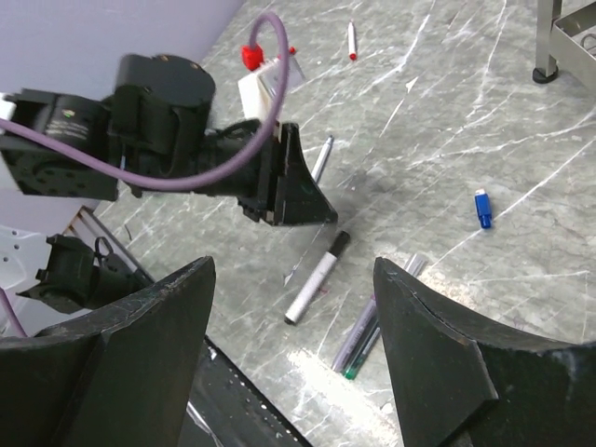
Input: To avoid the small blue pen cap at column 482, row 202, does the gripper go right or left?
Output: left
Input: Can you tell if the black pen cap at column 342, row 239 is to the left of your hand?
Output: no
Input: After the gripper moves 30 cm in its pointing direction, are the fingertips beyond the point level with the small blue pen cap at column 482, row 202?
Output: yes
